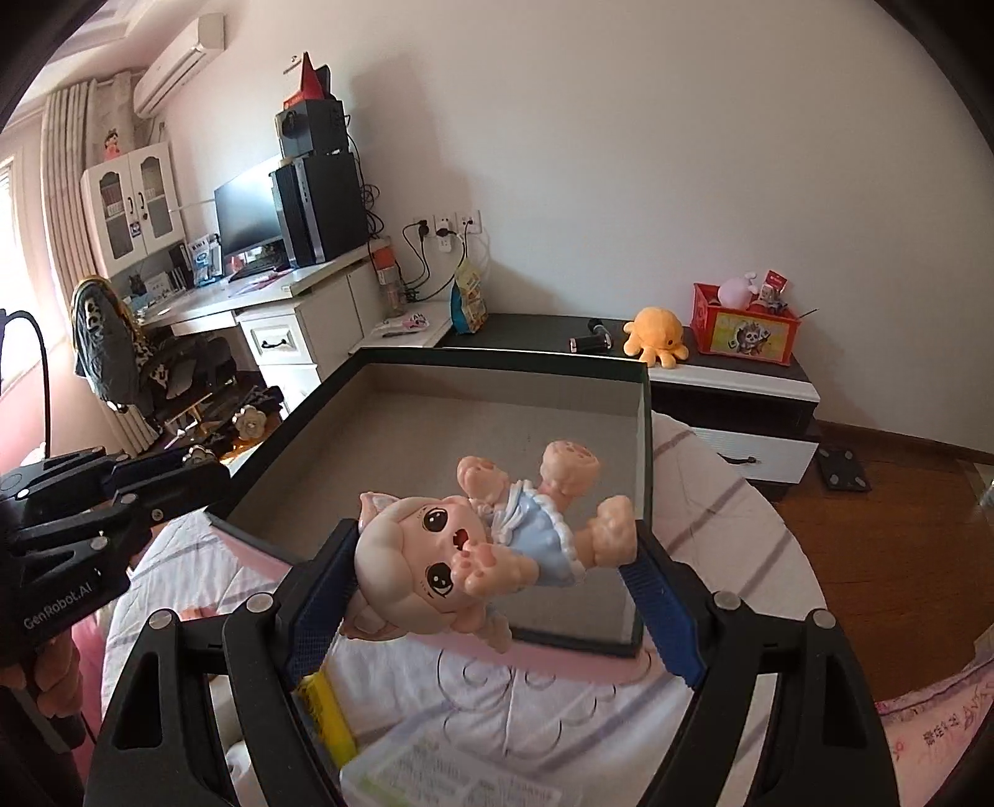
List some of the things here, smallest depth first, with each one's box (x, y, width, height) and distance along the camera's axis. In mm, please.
yellow package: [298, 670, 60, 100], 158 mm
open cardboard box: [208, 348, 444, 334], 353 mm
black speaker: [276, 97, 73, 61], 853 mm
orange octopus plush toy: [623, 307, 66, 62], 954 mm
red toy box: [691, 284, 109, 82], 957 mm
black speaker: [293, 150, 76, 112], 1006 mm
black speaker: [270, 163, 46, 105], 1039 mm
computer monitor: [214, 157, 69, 101], 1205 mm
yellow package: [450, 258, 37, 75], 1217 mm

